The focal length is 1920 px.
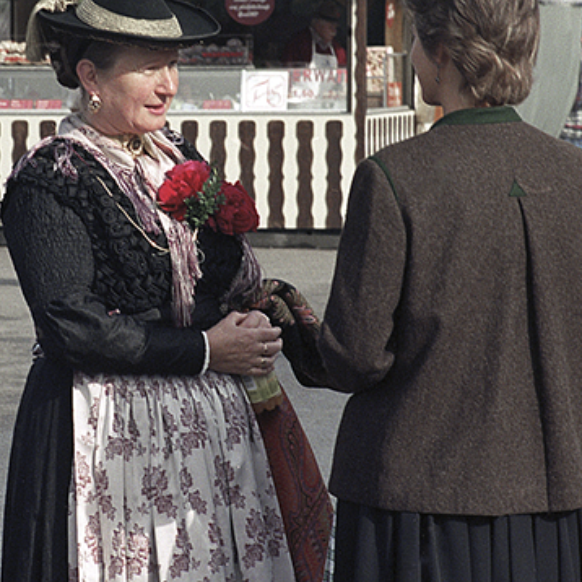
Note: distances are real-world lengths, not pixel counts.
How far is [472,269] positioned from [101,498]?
0.78m

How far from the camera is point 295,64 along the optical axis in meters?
16.8

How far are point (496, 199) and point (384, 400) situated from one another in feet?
1.18

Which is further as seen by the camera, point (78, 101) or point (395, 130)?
point (395, 130)

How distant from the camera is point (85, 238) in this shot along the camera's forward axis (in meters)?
3.28

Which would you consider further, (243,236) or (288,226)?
(288,226)

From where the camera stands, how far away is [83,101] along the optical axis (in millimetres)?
3425

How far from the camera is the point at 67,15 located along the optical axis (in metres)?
3.36

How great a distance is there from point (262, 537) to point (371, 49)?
13.5m

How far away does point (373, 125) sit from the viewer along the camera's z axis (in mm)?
15802

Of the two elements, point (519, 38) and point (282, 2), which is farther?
point (282, 2)

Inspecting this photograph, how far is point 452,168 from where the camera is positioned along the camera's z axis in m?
2.91

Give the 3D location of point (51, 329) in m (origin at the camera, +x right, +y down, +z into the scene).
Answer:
(-0.40, 0.06, 3.21)

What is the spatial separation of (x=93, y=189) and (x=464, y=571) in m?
0.91

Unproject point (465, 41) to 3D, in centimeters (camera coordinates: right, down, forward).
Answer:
(26, -38, 292)

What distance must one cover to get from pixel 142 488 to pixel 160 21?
81 centimetres

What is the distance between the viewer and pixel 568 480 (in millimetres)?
2973

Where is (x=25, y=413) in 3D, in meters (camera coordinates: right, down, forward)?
(-0.46, 0.22, 3.36)

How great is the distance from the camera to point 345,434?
3073 mm

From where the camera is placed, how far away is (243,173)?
15398 millimetres

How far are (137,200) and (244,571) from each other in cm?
67
